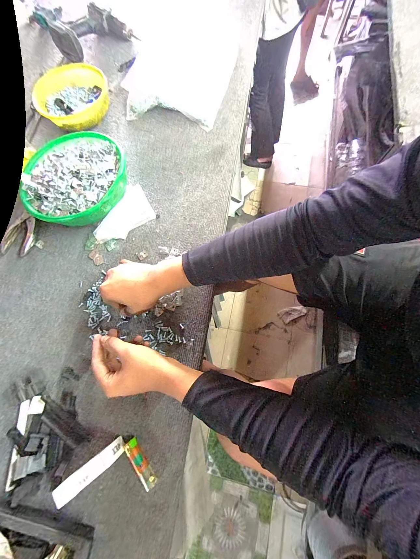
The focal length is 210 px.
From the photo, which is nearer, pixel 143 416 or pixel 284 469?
pixel 284 469

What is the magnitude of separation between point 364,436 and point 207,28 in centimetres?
162.3

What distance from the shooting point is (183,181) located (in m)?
0.538

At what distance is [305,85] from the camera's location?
1.929 metres

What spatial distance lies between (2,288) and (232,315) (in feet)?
3.853

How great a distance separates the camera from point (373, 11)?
1406mm

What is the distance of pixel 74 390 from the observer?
403 millimetres

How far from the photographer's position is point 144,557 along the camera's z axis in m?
0.337

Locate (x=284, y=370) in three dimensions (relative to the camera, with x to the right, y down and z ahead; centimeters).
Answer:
(47.6, 58.4, 136.7)

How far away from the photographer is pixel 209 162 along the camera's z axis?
54.7 centimetres

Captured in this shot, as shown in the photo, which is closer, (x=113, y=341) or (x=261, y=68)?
(x=113, y=341)

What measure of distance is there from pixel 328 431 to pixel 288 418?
0.148ft

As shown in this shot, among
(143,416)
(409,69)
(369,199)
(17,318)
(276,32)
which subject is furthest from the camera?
(276,32)

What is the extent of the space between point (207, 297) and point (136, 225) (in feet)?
0.790

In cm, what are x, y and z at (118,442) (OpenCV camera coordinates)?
(-15.7, 28.0, 36.8)

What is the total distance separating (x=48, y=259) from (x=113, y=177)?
24.0 centimetres

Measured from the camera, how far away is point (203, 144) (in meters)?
0.564

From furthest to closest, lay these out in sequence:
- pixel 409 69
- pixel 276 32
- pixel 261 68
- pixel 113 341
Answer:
1. pixel 261 68
2. pixel 276 32
3. pixel 409 69
4. pixel 113 341

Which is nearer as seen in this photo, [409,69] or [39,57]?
[39,57]

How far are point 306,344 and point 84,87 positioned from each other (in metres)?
1.581

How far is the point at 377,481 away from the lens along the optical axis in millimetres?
210

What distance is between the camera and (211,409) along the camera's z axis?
287 millimetres

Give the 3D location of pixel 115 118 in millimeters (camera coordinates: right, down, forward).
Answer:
(-262, -449, 597)
